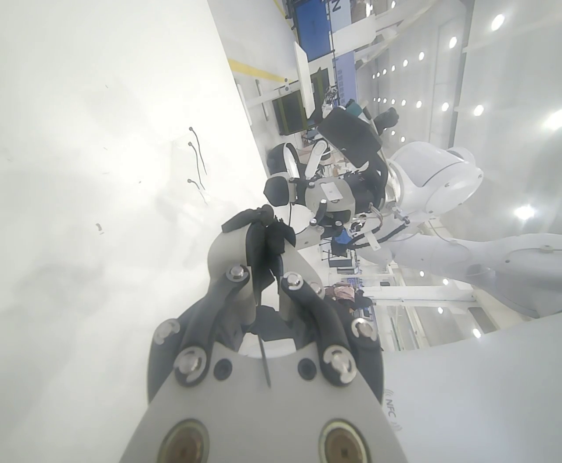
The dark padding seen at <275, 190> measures 4 cm across.
